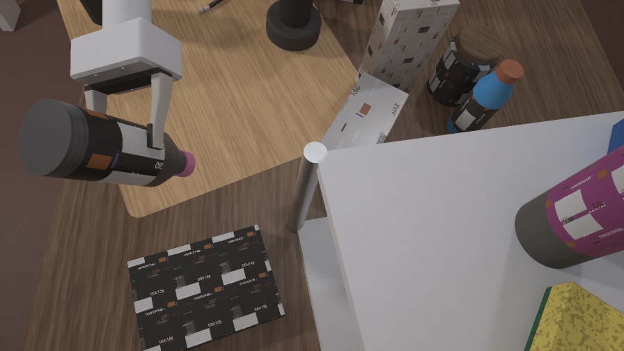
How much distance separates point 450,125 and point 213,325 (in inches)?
17.20

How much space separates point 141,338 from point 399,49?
1.539 feet

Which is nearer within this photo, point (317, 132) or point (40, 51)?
point (317, 132)

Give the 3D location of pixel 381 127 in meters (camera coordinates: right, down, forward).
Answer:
(0.090, -0.063, 0.515)

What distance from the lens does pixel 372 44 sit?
1.808 ft

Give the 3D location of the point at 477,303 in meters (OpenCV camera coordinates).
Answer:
(0.126, 0.097, 0.302)

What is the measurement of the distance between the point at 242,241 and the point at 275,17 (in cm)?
36.0

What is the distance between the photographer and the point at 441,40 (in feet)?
2.295

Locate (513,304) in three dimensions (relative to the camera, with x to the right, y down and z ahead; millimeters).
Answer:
(155, 99, 305)

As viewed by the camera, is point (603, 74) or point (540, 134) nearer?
point (540, 134)

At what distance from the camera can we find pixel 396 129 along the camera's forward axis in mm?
606

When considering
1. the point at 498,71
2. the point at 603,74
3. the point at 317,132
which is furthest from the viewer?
the point at 603,74

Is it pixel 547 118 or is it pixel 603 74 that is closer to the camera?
pixel 547 118

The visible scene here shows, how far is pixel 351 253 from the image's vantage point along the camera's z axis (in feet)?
1.006

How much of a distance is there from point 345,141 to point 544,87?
416mm

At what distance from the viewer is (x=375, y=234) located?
316 millimetres

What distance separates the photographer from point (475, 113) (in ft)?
1.824

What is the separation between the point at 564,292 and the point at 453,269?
7.7 centimetres

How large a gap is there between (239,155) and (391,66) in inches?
9.82

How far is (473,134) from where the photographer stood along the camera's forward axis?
1.215ft

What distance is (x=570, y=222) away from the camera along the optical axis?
0.905 feet

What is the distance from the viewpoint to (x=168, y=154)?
394mm

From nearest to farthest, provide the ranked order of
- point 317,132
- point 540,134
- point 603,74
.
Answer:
point 540,134
point 317,132
point 603,74
